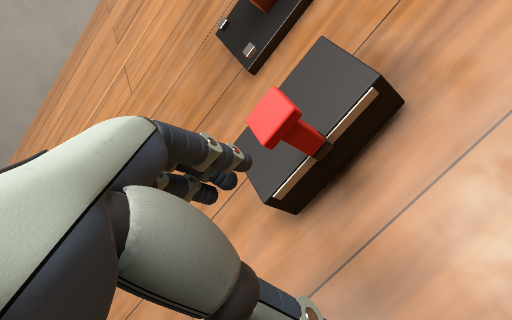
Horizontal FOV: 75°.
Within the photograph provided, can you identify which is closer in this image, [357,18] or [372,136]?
[372,136]

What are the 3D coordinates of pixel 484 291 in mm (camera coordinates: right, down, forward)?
(129, 74, 189)

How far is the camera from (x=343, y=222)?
0.865 ft

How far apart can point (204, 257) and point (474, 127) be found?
0.701 feet

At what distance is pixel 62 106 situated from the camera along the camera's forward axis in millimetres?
1111

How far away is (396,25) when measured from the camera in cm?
29.0

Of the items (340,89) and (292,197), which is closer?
(340,89)

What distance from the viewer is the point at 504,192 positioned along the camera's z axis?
0.20 meters

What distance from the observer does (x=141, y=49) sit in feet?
2.43

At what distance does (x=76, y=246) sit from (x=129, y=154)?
3.6 centimetres

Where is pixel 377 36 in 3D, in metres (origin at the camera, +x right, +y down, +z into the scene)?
(0.109, -0.111, 0.301)

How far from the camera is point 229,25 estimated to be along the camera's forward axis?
0.47m

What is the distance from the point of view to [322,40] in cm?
28.2

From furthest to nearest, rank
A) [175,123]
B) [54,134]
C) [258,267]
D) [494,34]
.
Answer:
1. [54,134]
2. [175,123]
3. [258,267]
4. [494,34]

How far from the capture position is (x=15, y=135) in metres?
3.40

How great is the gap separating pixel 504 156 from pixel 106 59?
94.9cm

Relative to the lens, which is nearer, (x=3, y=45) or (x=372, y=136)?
(x=372, y=136)

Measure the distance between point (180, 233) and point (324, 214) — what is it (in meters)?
0.21

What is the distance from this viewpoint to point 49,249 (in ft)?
0.19

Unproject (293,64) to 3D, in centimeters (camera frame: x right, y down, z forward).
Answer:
(4.1, -10.5, 36.8)

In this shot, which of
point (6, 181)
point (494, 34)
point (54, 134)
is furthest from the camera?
point (54, 134)

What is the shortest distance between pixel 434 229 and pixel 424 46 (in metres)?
0.14

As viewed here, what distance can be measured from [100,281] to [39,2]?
3.54m
